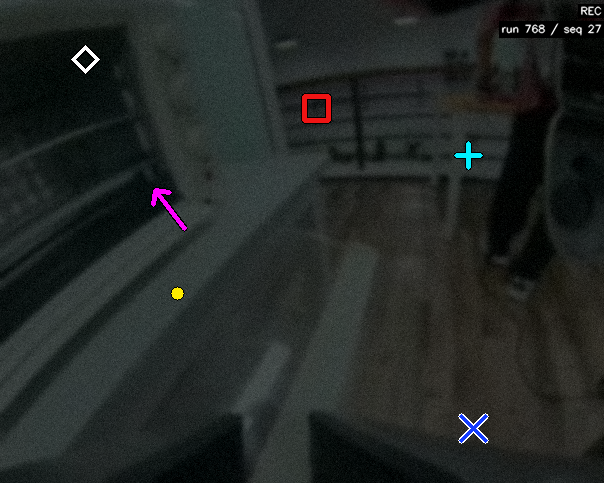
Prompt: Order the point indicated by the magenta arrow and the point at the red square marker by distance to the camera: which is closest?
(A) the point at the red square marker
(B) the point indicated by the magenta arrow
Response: (B)

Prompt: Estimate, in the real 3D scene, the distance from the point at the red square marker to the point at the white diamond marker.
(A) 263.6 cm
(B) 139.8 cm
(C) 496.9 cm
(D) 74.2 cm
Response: (A)

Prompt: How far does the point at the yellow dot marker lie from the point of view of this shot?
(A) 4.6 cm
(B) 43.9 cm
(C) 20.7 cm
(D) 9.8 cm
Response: (C)

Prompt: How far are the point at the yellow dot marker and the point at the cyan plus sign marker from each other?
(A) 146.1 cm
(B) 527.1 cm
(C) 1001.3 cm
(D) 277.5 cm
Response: (D)

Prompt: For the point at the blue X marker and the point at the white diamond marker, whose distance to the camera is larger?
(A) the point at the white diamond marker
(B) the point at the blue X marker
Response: (B)

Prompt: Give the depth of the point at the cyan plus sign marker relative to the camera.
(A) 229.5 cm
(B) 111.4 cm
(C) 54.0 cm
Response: (A)

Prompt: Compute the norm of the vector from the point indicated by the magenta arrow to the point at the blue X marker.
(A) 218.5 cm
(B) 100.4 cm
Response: (B)

